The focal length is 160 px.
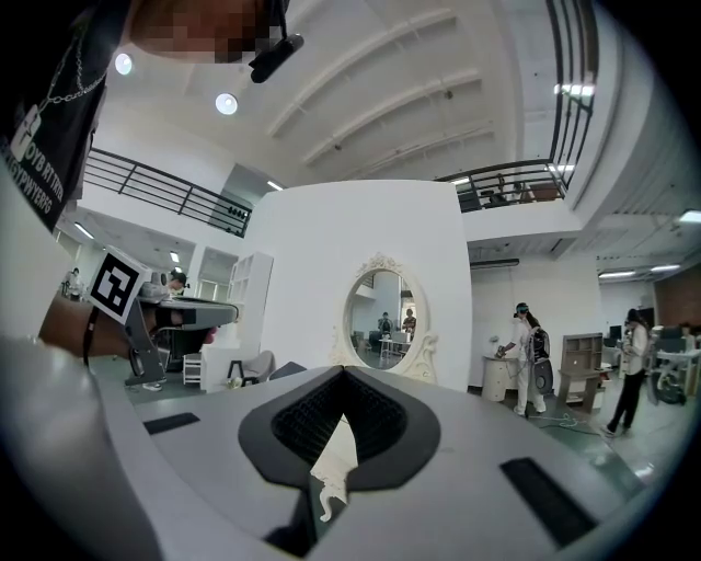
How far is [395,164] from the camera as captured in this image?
4.243m

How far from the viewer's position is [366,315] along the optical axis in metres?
1.006

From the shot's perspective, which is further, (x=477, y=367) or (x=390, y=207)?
(x=477, y=367)

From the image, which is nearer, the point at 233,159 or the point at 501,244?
the point at 501,244

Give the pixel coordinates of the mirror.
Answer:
(383,319)

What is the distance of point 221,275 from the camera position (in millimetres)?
3241

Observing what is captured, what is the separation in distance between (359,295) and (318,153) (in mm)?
4943

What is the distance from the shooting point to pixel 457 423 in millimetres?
46

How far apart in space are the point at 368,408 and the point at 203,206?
4.522m

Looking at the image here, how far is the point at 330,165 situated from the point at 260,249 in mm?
3953

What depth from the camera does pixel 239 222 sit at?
11.391ft

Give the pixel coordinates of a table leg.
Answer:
(325, 501)

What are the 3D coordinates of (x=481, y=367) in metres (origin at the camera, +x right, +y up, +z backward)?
(2.249, -1.430, -2.201)

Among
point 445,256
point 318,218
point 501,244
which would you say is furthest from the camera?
point 501,244

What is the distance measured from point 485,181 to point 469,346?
2.973 meters

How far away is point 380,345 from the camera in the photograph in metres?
0.903

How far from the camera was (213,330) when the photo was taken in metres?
0.225

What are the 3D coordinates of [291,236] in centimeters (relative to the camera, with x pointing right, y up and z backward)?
(-64.6, 53.6, -178.0)

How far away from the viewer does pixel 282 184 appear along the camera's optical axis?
161.92 inches
